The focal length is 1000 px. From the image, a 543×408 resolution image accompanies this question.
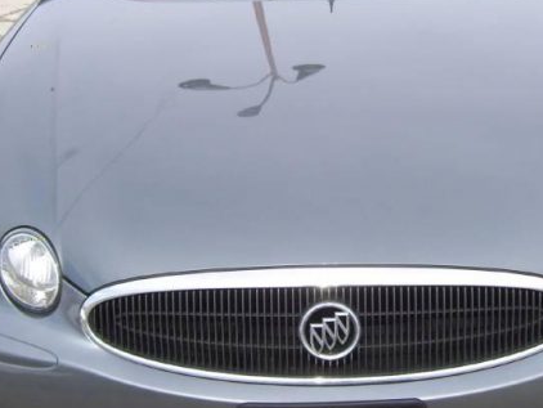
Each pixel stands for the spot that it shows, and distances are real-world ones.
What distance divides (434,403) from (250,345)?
1.17ft

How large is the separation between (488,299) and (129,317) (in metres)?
0.68

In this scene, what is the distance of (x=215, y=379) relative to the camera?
1.89 meters

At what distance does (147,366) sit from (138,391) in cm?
5

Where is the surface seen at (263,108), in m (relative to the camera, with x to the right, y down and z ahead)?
(-0.02, -0.21, 2.25)

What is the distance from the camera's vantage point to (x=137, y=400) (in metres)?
1.89

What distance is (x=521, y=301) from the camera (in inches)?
74.0

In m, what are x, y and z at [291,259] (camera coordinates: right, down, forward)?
(0.04, 0.10, 1.87)

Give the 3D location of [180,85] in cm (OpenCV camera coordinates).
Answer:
(-22, -28, 240)

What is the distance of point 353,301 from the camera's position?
73.4 inches

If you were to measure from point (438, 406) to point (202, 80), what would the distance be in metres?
0.99

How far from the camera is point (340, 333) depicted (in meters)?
1.87

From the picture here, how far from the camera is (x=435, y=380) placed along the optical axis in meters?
1.88

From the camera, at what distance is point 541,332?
6.23 feet

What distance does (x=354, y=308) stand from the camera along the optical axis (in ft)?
6.12

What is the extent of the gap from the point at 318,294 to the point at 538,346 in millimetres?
430

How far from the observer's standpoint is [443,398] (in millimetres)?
1852

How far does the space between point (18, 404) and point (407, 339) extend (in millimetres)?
768
